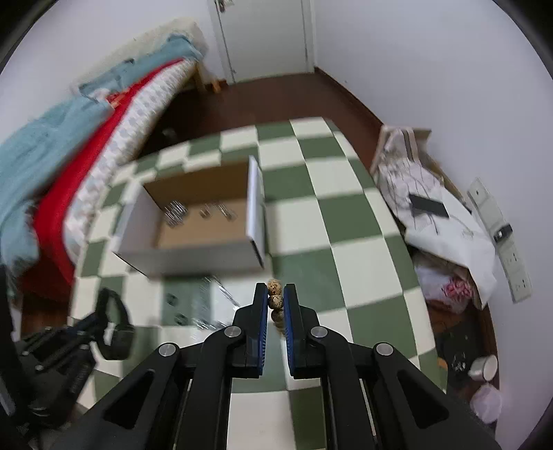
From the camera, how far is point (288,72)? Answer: 175.7 cm
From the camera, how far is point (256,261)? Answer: 23.1 cm
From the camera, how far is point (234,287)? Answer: 24.1 cm
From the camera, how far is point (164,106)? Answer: 80.0 cm
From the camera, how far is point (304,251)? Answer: 25.6 cm
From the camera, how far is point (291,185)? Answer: 31.5 cm
